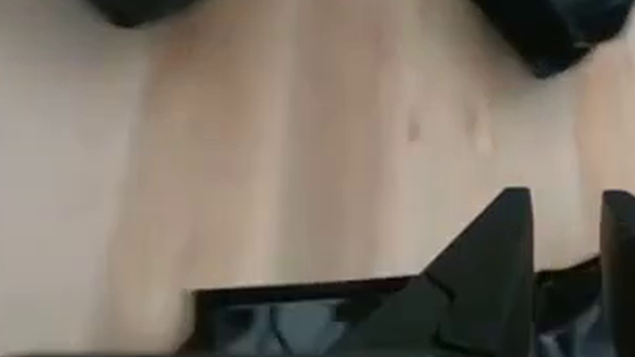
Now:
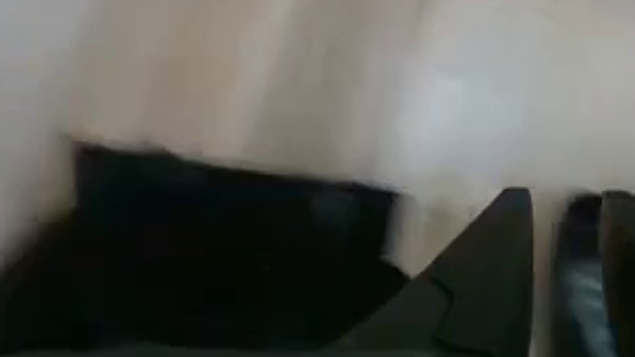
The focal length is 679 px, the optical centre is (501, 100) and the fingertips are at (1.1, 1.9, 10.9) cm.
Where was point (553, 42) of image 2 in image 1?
[475, 170]
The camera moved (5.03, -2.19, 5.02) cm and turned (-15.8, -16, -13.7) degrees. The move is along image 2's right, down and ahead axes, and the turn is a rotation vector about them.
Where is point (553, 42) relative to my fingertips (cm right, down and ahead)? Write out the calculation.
Match in image 1: (475, 170)
Lens distortion: small
Without the rotation = (475, 170) rotated by (15.8, 16, 13.7) degrees = (674, -4)
Disparity in x = 674 - 553 = 121 px
Pixels from centre = 674 - 501 = 173 px
Depth = (focal length × move right - pixels from centre × move ahead) / disparity = (679 × 5.03 - 173 × 5.02) / 121 = (3415.37 - 868.46) / 121 = 2546.91 / 121 = 21.0 cm
Right of the camera = (x - centre x) × depth / focal length = (553 - 501) × 21.0 / 679 = 1.6 cm
Down from the camera = (y - centre y) × depth / focal length = (42 - 100) × 21.0 / 679 = -1.8 cm
Offset = (right, down, depth) - fingertips = (1.6, -1.8, 21.0) - (1.1, 1.9, 10.9) = (0.5, -3.7, 10.1) cm
Between the fingers? no
